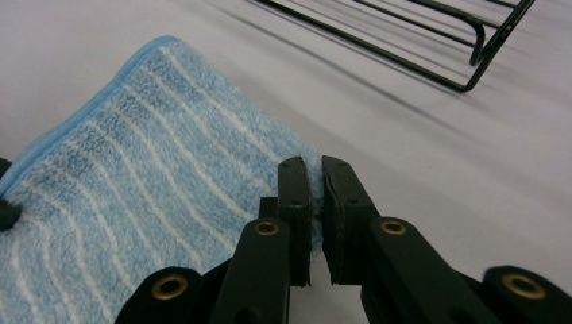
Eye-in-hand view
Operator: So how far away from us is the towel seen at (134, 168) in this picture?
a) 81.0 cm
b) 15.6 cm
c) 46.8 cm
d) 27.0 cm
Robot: b
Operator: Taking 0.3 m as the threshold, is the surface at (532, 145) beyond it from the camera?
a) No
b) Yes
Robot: a
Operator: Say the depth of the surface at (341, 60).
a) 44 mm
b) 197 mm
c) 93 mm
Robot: b
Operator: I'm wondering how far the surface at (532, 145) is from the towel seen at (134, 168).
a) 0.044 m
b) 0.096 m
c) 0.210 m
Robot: c
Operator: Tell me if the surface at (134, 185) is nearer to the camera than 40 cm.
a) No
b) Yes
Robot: b
